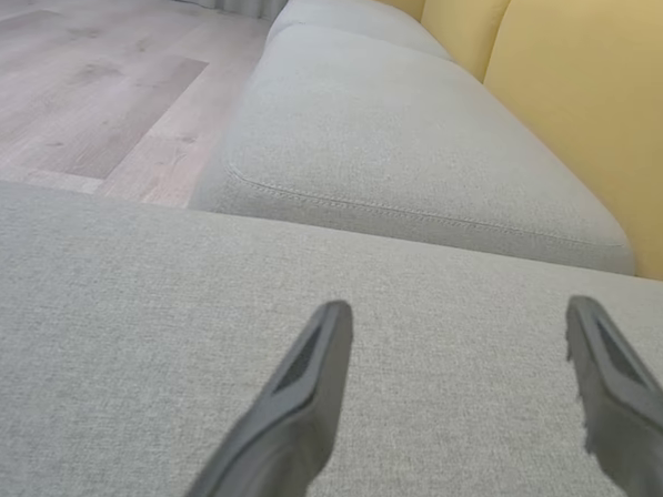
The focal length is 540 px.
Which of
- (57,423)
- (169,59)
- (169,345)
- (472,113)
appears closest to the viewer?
(57,423)

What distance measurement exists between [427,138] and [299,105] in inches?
7.32

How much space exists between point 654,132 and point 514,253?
32.3 cm

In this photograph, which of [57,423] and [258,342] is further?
[258,342]

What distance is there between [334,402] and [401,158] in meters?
0.616

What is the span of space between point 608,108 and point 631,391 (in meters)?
0.948

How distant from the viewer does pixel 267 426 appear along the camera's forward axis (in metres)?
0.078

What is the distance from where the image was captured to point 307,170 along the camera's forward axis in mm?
635

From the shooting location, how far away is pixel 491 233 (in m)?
0.626

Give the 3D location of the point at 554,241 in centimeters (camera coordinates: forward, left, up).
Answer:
(63.5, -27.3, 1.0)

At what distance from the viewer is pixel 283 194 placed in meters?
0.610

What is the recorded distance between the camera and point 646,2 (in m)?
0.842

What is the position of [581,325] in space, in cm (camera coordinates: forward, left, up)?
(8.8, -4.3, -1.4)

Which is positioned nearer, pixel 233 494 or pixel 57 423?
pixel 233 494

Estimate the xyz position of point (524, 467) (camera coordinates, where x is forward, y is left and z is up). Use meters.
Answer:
(0.246, -0.091, -0.106)

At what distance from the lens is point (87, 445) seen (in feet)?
0.782

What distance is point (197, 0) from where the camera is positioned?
3.560 meters

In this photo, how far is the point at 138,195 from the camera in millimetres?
1255

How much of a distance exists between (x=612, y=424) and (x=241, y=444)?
5.3 cm

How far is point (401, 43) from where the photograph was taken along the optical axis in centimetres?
166.6

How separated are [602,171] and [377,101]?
1.286 ft

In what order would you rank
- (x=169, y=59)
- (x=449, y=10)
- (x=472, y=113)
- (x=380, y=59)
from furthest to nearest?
1. (x=169, y=59)
2. (x=449, y=10)
3. (x=380, y=59)
4. (x=472, y=113)
